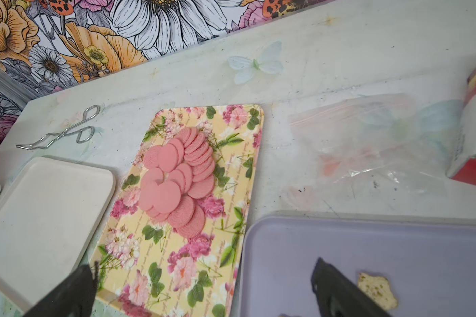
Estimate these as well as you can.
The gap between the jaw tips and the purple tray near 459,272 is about 0.243 m.
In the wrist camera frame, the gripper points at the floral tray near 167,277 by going down.
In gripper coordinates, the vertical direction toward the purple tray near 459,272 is down.
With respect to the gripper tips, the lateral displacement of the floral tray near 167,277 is 0.049 m to the left.
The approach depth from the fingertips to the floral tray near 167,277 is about 0.120 m.
